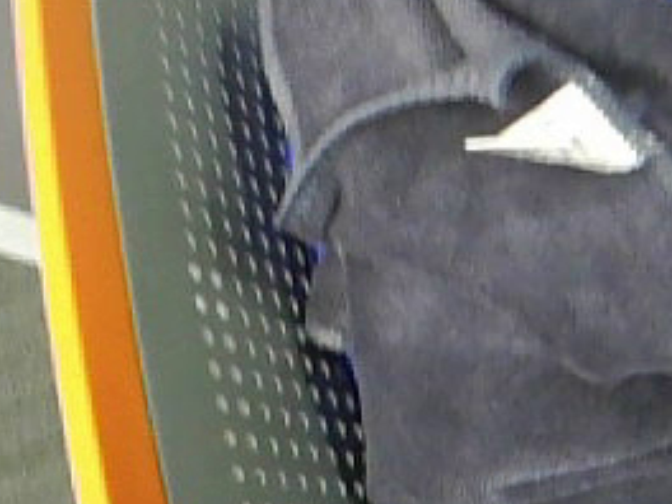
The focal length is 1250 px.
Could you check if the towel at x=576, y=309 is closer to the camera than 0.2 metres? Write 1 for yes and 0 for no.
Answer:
0
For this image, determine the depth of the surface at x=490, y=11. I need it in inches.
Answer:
13.3 inches
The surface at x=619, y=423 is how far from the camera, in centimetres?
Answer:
31.1 centimetres
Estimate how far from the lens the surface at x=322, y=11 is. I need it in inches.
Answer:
14.4 inches
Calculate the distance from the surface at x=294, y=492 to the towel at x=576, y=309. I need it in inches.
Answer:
3.8 inches
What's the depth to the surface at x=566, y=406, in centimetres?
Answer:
32.1 centimetres
